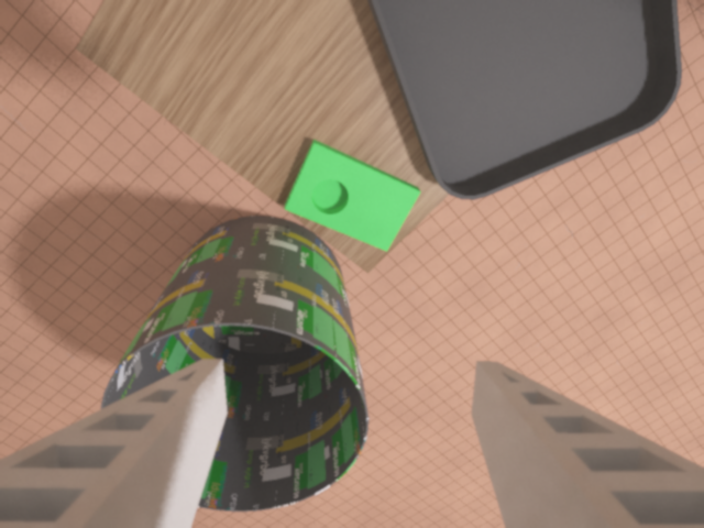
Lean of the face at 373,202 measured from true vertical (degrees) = 90
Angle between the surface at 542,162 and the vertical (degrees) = 2
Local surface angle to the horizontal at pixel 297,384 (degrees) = 87
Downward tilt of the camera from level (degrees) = 61
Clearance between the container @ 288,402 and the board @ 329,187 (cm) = 1
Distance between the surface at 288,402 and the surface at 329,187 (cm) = 15
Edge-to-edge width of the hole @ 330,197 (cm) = 2
